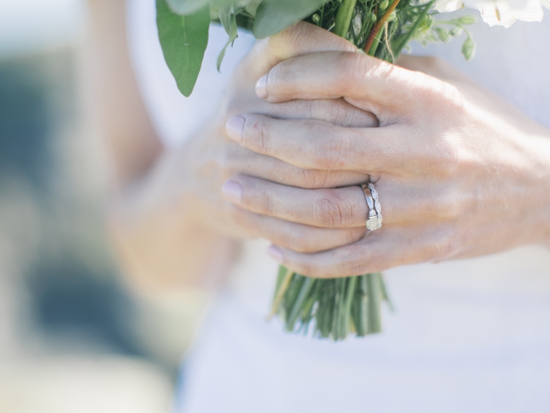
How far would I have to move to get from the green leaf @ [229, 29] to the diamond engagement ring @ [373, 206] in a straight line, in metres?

0.089 m

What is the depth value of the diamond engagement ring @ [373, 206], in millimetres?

254 mm

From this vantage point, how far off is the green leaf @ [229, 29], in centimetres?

23.3 cm

